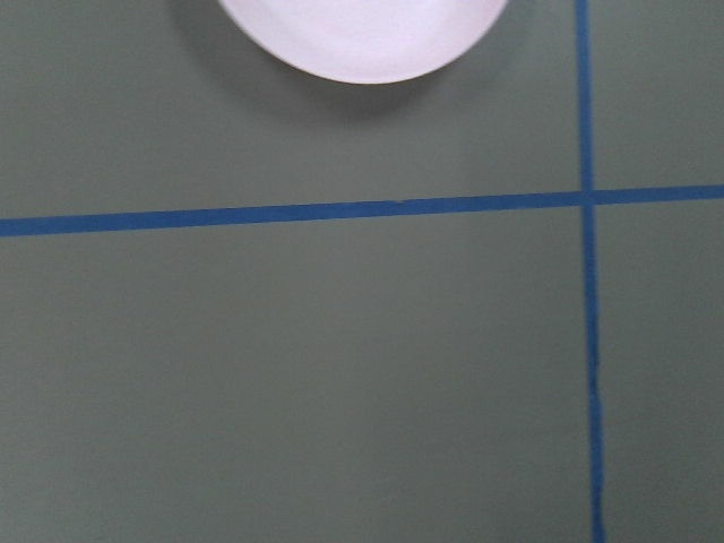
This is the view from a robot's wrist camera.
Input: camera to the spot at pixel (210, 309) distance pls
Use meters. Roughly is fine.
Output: 0.33 m
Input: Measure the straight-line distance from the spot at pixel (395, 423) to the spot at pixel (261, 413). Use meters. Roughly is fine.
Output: 0.09 m
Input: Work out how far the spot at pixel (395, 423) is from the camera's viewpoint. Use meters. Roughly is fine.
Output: 0.35 m
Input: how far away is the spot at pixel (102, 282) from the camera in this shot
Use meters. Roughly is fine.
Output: 0.32 m
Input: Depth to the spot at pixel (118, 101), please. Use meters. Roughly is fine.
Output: 0.32 m
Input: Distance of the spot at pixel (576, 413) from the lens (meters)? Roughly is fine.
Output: 0.37 m
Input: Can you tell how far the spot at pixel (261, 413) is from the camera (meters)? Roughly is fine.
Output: 0.34 m
